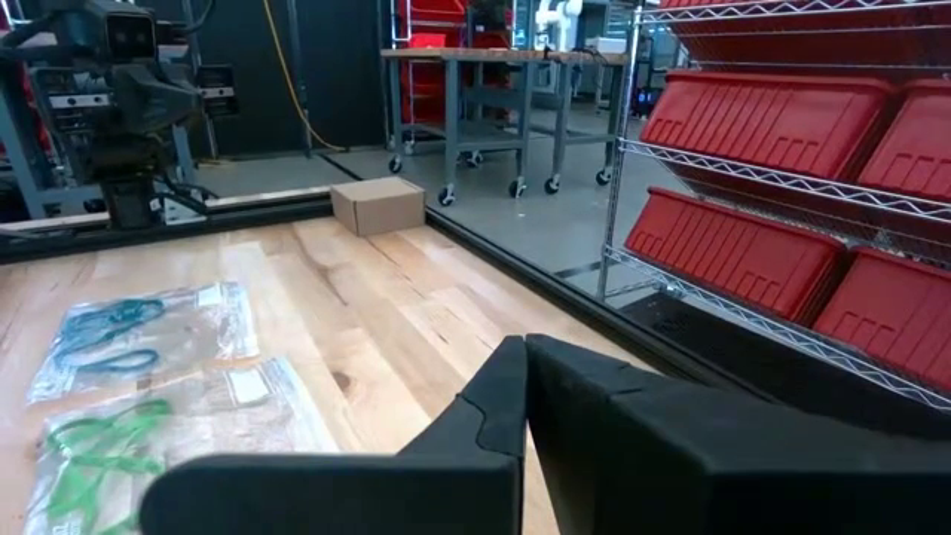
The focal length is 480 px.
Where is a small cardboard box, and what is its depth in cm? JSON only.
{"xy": [378, 205], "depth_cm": 66.3}
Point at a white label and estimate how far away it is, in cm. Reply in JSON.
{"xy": [248, 385], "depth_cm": 36.0}
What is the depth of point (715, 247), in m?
1.29
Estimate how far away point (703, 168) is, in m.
1.20
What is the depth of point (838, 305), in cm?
102.3
